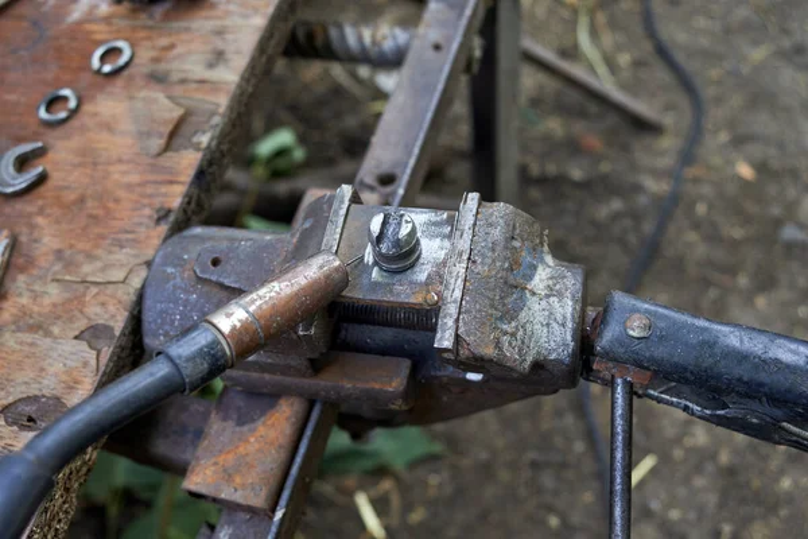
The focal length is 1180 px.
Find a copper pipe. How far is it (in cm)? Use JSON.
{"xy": [279, 305], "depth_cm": 59.1}
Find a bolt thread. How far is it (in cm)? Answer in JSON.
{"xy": [349, 43], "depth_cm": 100.6}
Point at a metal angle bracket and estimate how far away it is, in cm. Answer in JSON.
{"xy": [455, 276], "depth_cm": 62.2}
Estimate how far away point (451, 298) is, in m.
0.616
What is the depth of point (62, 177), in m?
0.770
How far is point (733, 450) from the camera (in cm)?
126.4
